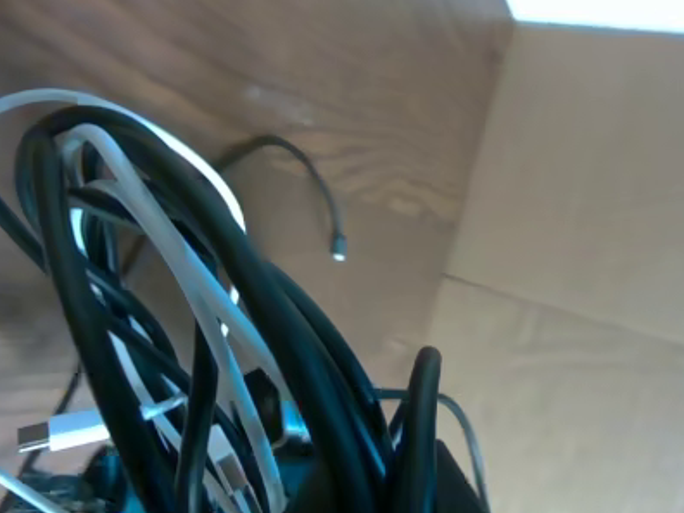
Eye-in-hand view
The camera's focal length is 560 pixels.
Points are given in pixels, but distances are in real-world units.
The distance from pixel (379,249) to pixel (351,268) is 0.064 m.
The camera depth at pixel (275,192) is 0.463 m.
Out of pixel (9,389) and pixel (379,249), the one further from the camera is pixel (379,249).
Of pixel (403,116) and pixel (335,99), the more distant from the viewpoint is pixel (403,116).
The z-distance from the camera to pixel (622,465) is 0.770 m.
Relative to the camera, pixel (351,268) sits at a depth of 0.615 m.
The real-world distance between pixel (275,192) and pixel (335,99) is approximately 0.108 m.
